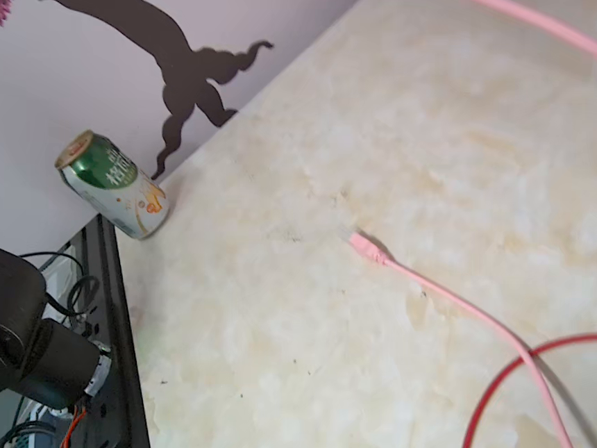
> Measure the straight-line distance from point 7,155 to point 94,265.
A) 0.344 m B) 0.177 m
B) 0.177 m
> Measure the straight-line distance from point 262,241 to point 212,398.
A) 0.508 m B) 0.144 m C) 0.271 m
B) 0.144 m
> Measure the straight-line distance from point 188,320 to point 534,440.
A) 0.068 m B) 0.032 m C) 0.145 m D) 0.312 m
D) 0.312 m
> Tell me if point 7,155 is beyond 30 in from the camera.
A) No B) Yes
A) No
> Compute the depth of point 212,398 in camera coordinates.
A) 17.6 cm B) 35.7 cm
B) 35.7 cm
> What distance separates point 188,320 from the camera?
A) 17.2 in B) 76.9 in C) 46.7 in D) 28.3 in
A) 17.2 in
